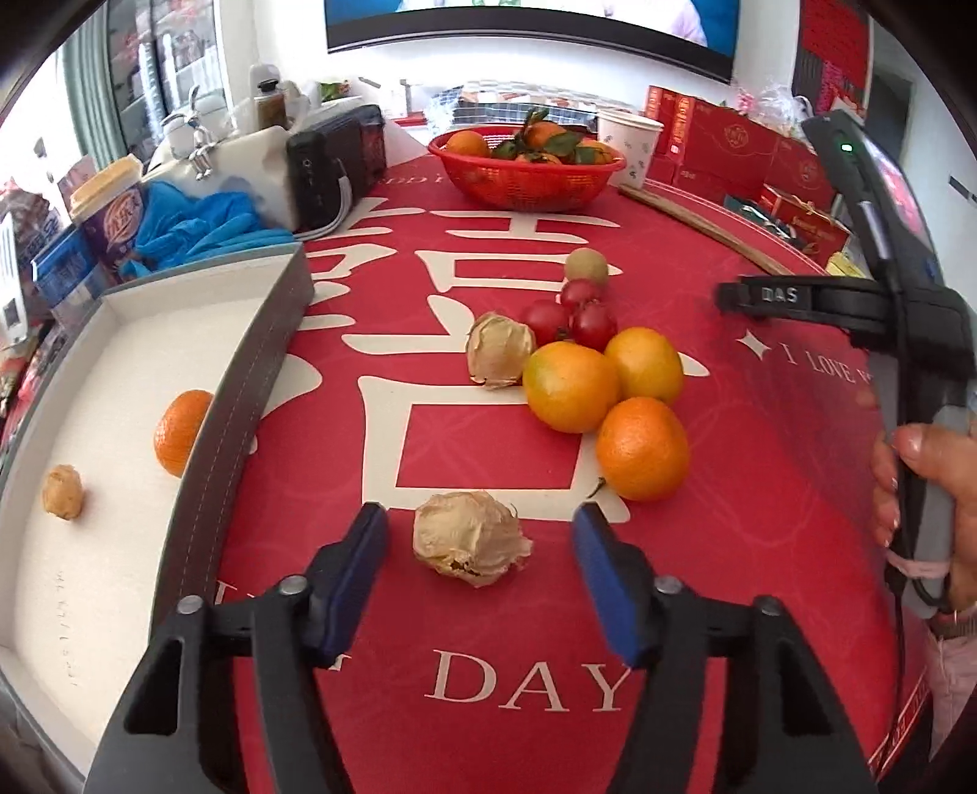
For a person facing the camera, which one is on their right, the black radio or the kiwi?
the black radio
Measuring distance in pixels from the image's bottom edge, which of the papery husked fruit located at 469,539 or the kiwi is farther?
the kiwi
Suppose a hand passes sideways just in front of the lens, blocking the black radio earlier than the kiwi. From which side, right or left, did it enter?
left
